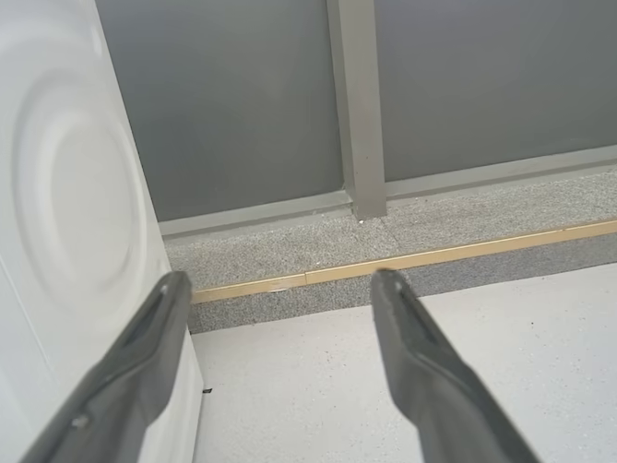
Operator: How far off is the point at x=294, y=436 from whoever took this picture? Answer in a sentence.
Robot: The camera is 0.796 m from the point at x=294, y=436.
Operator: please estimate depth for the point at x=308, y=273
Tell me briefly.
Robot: About 1.098 m from the camera.
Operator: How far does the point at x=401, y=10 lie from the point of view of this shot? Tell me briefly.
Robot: 1.250 m from the camera.
